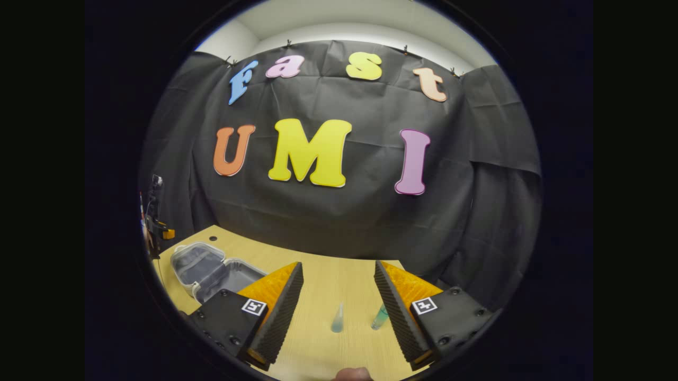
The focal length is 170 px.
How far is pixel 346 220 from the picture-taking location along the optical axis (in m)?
0.824

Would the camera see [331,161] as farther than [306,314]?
Yes

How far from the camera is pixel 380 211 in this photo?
80.3 cm

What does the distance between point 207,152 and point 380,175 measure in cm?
104.9

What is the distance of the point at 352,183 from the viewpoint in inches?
30.69

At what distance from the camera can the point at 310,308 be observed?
0.473 meters

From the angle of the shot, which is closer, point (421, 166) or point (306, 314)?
point (306, 314)

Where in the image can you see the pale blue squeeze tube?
[337, 319]

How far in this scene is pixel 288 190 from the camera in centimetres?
81.5

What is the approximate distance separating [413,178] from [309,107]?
638 millimetres

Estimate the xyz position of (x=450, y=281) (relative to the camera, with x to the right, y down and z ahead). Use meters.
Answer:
(0.778, 0.584, 0.884)

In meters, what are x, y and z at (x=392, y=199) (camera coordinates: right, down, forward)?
(0.261, -0.035, 0.781)

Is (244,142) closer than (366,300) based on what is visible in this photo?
No

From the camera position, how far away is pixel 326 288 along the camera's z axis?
0.602 m

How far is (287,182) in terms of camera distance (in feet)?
2.673

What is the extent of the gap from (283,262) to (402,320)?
29.74 inches

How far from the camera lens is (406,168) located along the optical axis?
73.1cm

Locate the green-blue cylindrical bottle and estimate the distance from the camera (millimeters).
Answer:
(380, 316), 375 millimeters

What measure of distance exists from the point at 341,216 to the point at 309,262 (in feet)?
0.975
